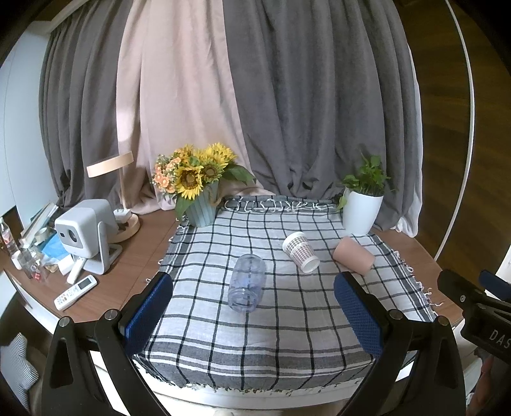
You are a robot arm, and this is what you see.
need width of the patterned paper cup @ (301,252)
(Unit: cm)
Something like 6 cm.
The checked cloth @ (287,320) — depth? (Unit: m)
Looks like 0.35 m.
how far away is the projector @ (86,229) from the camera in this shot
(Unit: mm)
It's about 366 mm away.
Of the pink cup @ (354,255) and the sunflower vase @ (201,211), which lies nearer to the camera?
I'd say the pink cup.
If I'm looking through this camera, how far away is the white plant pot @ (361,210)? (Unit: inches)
Roughly 22 in from the viewpoint.
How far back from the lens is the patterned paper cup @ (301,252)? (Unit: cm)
46 cm from the camera.
